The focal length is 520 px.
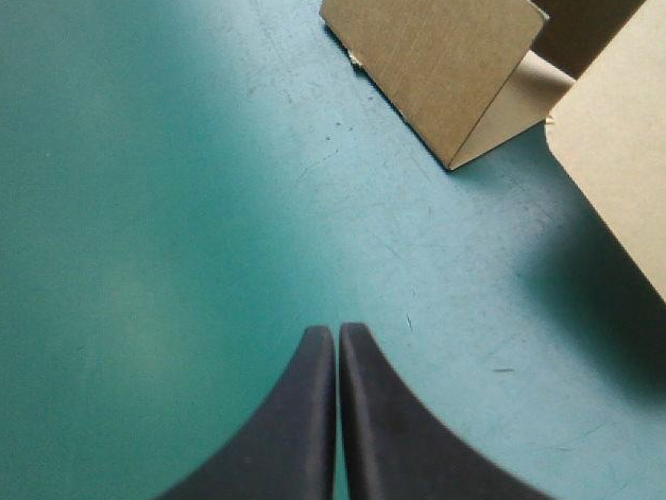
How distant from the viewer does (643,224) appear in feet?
0.66

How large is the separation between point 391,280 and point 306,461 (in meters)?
0.23

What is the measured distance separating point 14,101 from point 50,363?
249 millimetres

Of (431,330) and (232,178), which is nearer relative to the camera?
(431,330)

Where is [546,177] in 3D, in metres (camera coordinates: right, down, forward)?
(0.124, -0.042, 0.306)

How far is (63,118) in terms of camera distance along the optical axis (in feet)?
1.37

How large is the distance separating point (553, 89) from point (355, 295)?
0.18m

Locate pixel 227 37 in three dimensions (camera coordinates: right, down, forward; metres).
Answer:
(-0.086, -0.174, 0.423)

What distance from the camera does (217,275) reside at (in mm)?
322

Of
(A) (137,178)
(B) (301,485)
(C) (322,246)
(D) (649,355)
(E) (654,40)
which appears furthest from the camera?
(A) (137,178)

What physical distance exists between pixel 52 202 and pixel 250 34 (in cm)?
19.8

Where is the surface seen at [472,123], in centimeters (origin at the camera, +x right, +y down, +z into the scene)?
(7.8, -7.2, 29.5)

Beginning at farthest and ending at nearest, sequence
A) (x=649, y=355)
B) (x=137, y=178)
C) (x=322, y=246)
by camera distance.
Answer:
(x=137, y=178)
(x=322, y=246)
(x=649, y=355)

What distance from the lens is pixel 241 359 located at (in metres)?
0.29

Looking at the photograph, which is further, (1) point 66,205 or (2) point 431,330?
(1) point 66,205

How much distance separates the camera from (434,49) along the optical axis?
0.31 meters

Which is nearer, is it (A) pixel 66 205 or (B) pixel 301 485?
(B) pixel 301 485

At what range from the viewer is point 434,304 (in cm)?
28.5

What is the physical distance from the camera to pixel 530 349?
265 mm

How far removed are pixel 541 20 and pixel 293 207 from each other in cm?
17.1

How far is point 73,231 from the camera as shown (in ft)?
1.18

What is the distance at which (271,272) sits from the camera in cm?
31.5

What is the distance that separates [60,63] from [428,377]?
0.41 meters
